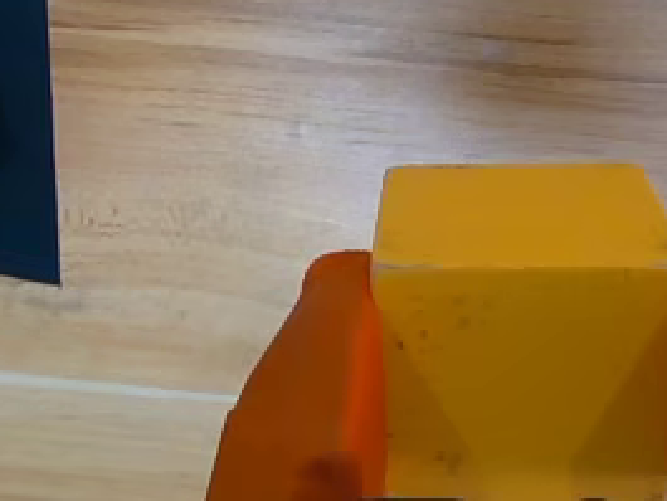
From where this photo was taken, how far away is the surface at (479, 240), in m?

0.131 meters

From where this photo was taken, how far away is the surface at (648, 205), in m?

0.137 meters

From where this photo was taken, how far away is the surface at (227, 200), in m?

0.252 meters

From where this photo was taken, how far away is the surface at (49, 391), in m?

0.282 meters

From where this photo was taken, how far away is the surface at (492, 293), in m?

0.126 meters

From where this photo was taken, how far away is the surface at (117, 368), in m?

0.276 meters

